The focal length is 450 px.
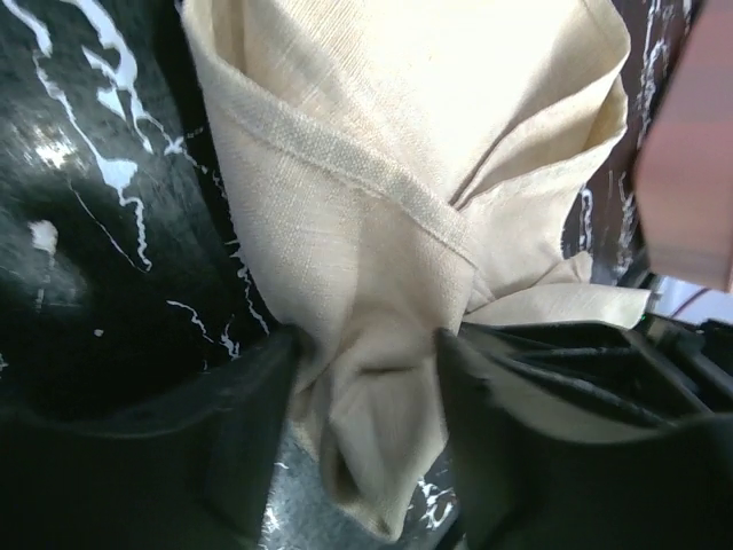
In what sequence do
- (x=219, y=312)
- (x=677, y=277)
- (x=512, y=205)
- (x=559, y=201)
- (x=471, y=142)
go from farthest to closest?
(x=677, y=277)
(x=559, y=201)
(x=512, y=205)
(x=471, y=142)
(x=219, y=312)

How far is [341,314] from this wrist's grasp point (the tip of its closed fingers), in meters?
0.019

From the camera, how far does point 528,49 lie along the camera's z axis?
0.694 ft

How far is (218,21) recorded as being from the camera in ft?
0.354

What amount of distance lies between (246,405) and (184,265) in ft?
0.141

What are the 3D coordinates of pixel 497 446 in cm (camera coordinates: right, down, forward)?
(2.7, 3.5, 9.2)

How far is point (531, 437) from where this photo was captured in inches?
2.90

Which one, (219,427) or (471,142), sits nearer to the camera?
(219,427)

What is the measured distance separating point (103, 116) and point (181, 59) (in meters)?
0.024

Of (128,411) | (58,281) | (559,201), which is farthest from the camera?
(559,201)

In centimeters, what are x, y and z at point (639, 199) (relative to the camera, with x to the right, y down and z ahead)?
(25.5, -7.4, 41.5)

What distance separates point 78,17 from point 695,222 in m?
0.469

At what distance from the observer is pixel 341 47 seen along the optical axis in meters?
0.135

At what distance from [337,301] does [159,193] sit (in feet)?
0.180

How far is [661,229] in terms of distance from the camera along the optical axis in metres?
0.438

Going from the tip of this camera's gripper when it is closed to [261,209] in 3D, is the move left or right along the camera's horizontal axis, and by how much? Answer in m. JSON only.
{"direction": "left", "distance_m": 0.025}

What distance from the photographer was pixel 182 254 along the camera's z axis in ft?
0.391

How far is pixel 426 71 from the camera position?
6.55 inches

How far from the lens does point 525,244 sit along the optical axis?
0.784ft

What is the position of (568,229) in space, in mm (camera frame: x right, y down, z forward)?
(143, -35, 317)

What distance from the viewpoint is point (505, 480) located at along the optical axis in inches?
3.43

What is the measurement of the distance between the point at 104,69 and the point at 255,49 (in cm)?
3.7

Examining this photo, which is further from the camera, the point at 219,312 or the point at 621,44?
the point at 621,44

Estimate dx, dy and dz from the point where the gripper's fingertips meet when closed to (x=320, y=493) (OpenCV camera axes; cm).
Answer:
(-1.8, 7.1, 3.8)

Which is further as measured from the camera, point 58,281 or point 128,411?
point 58,281

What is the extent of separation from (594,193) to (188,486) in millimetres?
347

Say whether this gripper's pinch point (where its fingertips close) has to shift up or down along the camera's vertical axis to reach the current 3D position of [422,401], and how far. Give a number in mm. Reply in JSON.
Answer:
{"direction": "down", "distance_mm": 20}
